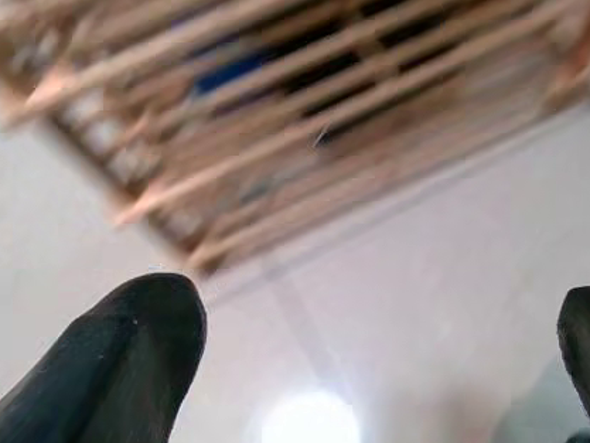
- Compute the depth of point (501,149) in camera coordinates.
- Approx. 81.9 cm
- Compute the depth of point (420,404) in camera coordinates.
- Approx. 69.3 cm
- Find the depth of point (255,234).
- Approx. 81.1 cm
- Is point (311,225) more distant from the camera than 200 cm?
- No
